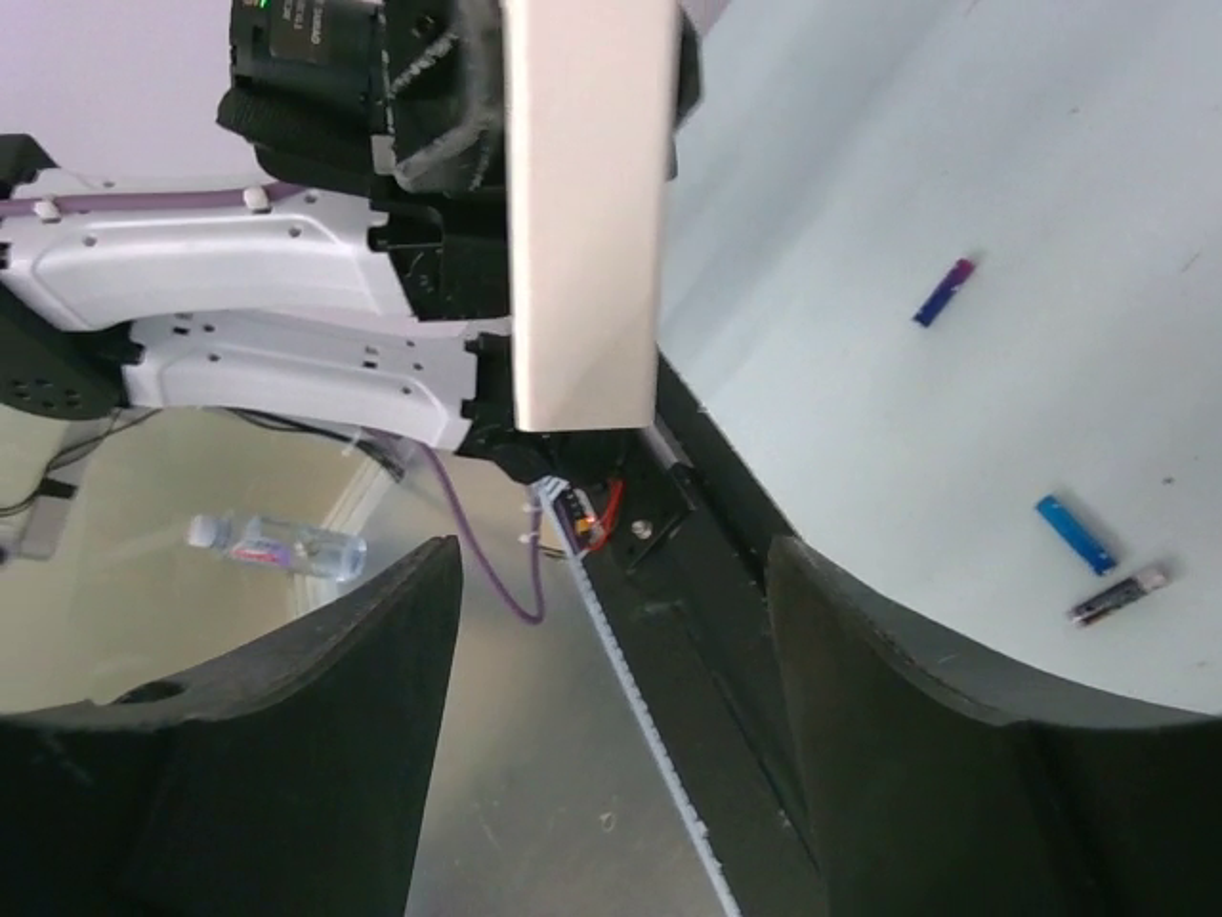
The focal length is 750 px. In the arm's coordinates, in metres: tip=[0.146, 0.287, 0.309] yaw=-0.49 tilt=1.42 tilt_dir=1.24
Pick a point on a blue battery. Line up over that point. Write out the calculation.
Blue battery: pixel (1051, 507)
Going straight down, the gripper lands at: (1082, 701)
Offset right in the picture: about 0.011 m (as if seen from straight overhead; perspective puts the point's pixel left of the landing spot)
Offset up in the picture: about 0.088 m
Picture right, in the arm's axes = (cos(yaw), sin(yaw)) = (cos(-0.49), sin(-0.49)) = (0.882, -0.471)
Picture up, in the arm's axes = (-sin(yaw), cos(yaw)) = (0.471, 0.882)
Move = offset right * picture right + offset up * picture up = 0.011 * (0.882, -0.471) + 0.088 * (0.471, 0.882) = (0.051, 0.072) m
New position = tip + move = (0.146, 0.287) + (0.051, 0.072) = (0.197, 0.359) m
Length of the move = sqrt(0.051^2 + 0.072^2) = 0.088 m
Already lined up (within 0.02 m)? 0.088 >= 0.02, so no
